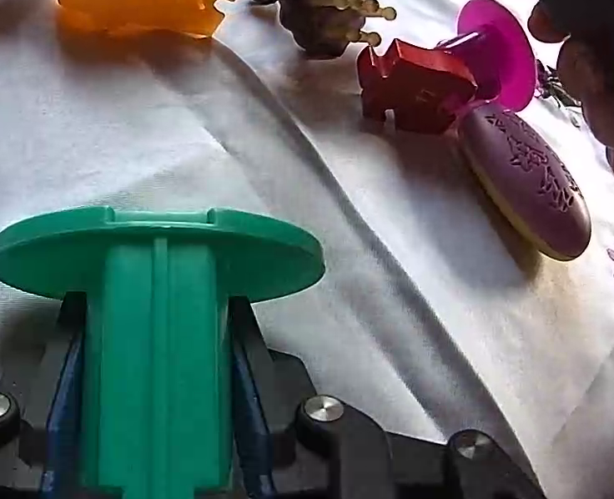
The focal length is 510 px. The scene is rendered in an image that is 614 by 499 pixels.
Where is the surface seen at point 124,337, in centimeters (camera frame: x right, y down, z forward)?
(-3.1, 1.6, 8.4)

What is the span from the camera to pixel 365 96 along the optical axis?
196 millimetres

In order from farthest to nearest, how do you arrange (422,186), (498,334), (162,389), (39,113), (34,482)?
(422,186)
(498,334)
(39,113)
(162,389)
(34,482)

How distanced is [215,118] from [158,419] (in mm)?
114

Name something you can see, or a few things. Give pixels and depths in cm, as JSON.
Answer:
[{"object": "green plastic spool", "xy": [159, 326], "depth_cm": 8.6}]

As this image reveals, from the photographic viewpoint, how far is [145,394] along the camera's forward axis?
81mm

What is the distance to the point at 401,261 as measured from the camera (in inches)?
6.47

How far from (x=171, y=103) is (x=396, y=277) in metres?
0.093

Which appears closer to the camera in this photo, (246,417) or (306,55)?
(246,417)

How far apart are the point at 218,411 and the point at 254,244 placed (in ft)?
0.110

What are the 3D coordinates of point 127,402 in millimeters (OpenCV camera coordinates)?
(-28, 26, 79)

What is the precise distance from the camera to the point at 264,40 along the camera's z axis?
0.201 m

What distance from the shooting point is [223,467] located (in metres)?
0.081

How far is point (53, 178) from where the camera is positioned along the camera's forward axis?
130mm

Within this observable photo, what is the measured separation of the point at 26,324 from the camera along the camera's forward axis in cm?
10.7

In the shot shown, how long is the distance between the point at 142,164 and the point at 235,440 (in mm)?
90

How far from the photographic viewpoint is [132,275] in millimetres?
89
